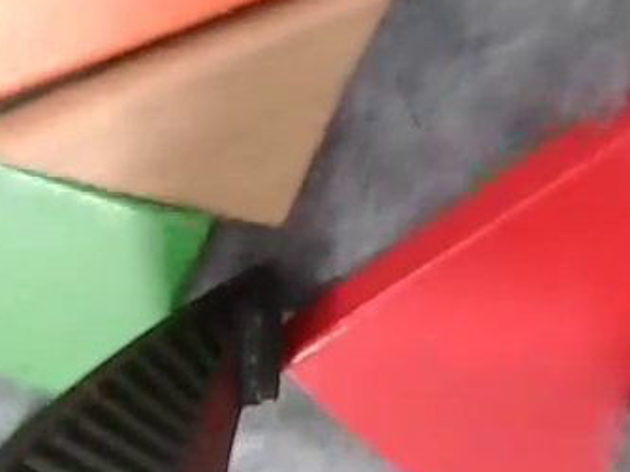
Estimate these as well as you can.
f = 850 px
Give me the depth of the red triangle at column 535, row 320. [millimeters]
107 millimetres, roughly.
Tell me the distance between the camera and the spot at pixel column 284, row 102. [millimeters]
Somewhere near 91 millimetres.
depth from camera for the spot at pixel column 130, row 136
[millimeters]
Estimated at 93 millimetres.
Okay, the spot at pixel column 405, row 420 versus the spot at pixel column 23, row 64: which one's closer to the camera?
It's the spot at pixel column 23, row 64.
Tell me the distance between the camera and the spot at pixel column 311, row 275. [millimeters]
Approximately 113 millimetres.
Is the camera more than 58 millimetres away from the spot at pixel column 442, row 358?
yes
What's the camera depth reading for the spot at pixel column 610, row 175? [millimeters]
About 96 millimetres from the camera.
